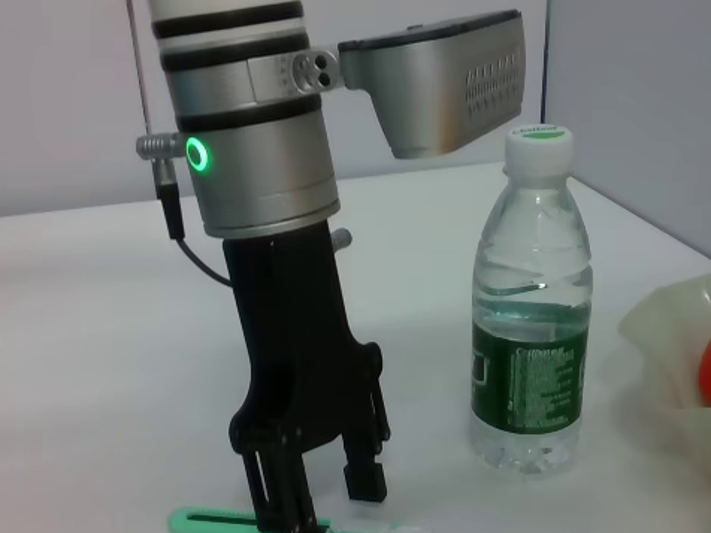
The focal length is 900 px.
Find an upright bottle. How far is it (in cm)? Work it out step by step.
Location: (532, 309)
Endpoints: (528, 474), (535, 126)
Apparent size = √((535 - 528)² + (474 - 126)²) = 348 px
Actual size ≈ 17.8 cm
Distance from the camera = focal length · actual size / apparent size = 900 · 17.8 / 348 = 46.0 cm
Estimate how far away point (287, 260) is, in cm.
34.9
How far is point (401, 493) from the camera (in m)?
0.461
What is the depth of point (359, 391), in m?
0.395
